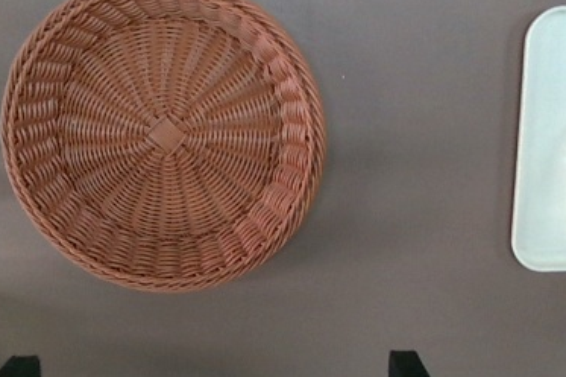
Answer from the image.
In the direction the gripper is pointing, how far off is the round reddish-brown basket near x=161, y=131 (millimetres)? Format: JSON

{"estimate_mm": 420}

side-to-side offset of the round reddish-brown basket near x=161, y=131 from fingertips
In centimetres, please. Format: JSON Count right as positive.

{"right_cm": -7.7}

